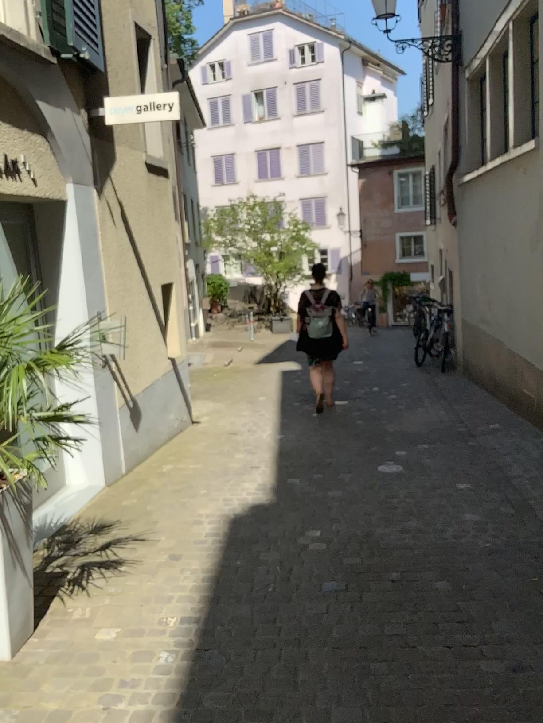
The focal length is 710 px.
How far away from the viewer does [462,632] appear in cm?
290

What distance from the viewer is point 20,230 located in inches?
188

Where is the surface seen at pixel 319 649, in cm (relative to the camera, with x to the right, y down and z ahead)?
(19, 113, 283)

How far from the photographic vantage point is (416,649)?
9.16 ft

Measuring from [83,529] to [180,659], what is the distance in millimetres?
1702

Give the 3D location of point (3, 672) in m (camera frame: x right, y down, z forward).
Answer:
(-1.03, 1.20, 2.78)

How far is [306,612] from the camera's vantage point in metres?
3.13

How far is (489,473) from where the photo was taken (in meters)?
4.96

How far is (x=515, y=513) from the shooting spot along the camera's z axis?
419 cm

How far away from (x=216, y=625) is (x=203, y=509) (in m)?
1.56

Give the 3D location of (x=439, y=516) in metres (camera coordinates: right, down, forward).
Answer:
(0.99, 0.92, 4.23)

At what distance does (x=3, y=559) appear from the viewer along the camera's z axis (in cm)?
282

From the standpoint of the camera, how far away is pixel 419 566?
140 inches

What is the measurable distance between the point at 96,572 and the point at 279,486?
65.0 inches

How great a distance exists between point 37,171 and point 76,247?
650 mm

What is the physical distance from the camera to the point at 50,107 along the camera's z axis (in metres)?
4.59
